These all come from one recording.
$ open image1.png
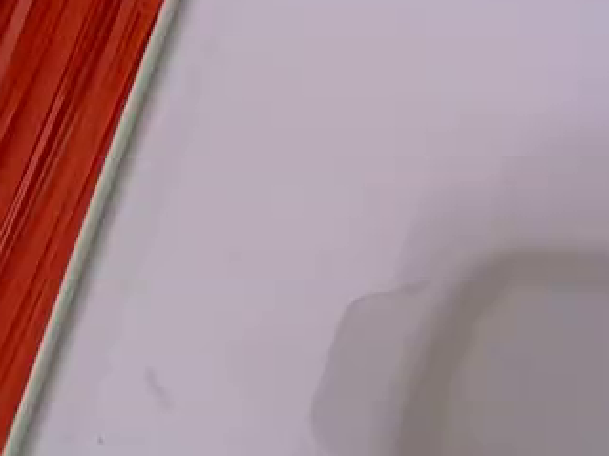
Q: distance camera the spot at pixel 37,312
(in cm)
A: 32.7
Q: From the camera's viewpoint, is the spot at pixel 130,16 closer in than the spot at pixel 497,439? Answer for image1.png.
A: No.
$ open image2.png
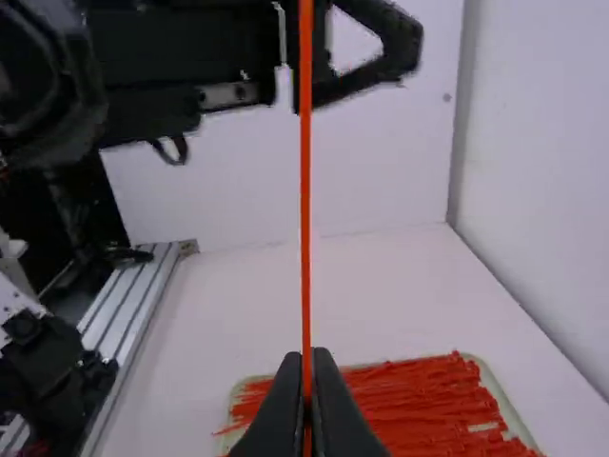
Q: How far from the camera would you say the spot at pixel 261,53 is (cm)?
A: 17.4
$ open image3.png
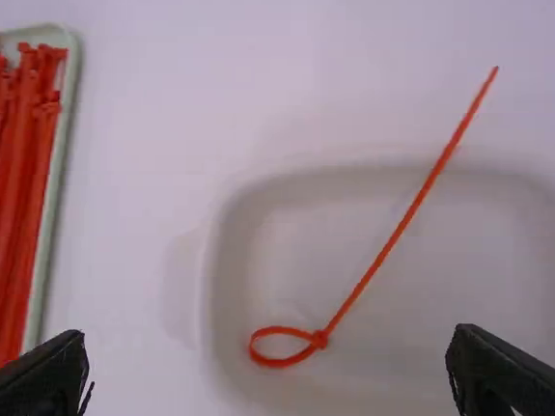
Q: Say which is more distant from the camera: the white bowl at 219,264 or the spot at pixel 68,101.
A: spot at pixel 68,101
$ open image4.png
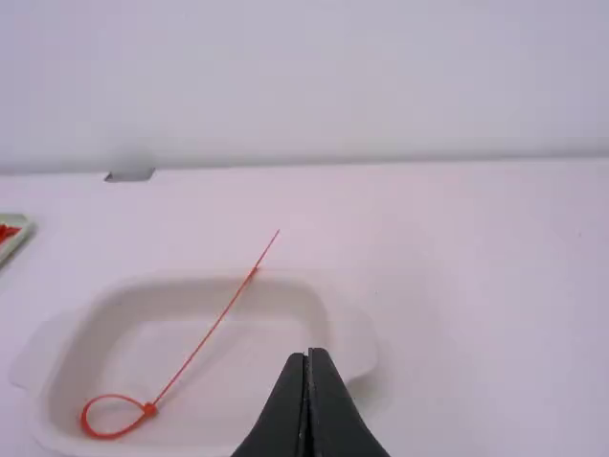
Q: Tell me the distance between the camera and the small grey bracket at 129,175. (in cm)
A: 55.4
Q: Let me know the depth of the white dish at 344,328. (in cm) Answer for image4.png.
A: 26.7
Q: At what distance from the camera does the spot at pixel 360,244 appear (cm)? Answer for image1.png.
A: 30.2
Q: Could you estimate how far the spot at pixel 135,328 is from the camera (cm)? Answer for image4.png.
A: 31.0
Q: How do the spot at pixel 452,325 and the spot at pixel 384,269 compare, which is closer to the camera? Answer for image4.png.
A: spot at pixel 452,325
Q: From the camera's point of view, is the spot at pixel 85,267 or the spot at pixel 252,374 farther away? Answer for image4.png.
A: spot at pixel 85,267
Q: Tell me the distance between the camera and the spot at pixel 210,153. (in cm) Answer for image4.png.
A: 56.4
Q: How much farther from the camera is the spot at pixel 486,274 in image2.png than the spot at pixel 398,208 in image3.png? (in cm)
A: 51.6
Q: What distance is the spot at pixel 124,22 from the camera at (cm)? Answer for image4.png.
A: 46.7
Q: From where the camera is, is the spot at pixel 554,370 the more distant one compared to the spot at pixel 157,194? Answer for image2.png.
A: No.
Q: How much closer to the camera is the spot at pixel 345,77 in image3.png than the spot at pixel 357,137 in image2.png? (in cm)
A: 56.5
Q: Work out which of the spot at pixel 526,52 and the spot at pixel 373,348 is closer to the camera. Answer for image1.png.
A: spot at pixel 373,348
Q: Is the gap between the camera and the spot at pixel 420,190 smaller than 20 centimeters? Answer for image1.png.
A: No.
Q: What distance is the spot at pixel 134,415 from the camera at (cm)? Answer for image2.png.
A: 52.5
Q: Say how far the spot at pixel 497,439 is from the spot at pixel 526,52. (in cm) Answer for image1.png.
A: 15.1
